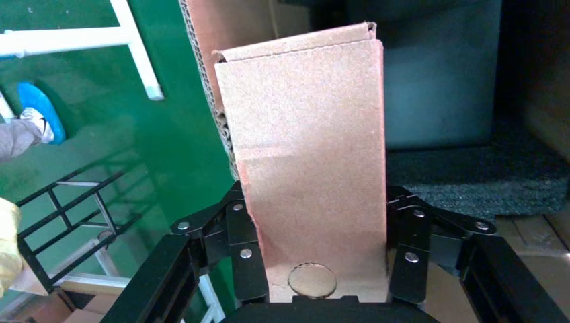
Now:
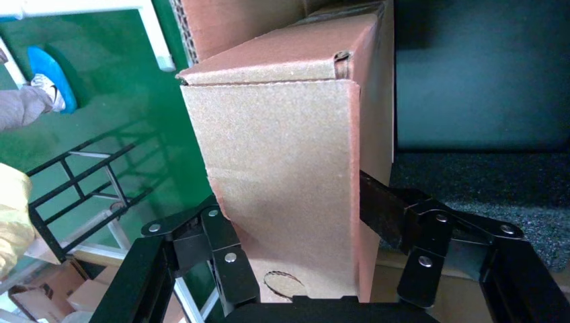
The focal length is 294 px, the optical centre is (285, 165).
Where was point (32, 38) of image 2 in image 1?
[21, 74]
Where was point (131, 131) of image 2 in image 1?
[120, 159]
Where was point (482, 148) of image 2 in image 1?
[428, 146]
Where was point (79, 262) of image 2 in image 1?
[66, 293]
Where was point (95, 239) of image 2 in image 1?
[82, 269]
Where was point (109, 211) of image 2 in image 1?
[97, 240]
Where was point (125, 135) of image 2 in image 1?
[113, 163]
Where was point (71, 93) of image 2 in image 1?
[60, 125]
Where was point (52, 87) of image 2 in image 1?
[41, 119]
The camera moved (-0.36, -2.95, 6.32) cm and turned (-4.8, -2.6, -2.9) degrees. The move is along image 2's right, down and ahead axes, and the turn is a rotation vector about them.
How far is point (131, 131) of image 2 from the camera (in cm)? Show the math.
Match in image 1: (120, 159)
Lens distortion: small
With the camera's turn undone = (120, 159) rotated by (4.8, 2.6, 2.9) degrees = (137, 127)
Shift in x = 137 - 131 = 6 px, too small to triangulate
Estimated depth ≈ 146.6 cm
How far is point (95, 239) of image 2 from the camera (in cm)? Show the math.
Match in image 1: (82, 269)
Lens distortion: small
With the camera's turn undone = (82, 269) rotated by (4.8, 2.6, 2.9) degrees = (101, 230)
Shift in y = 230 - 239 = -9 px, too small to triangulate
Estimated depth ≈ 153.1 cm
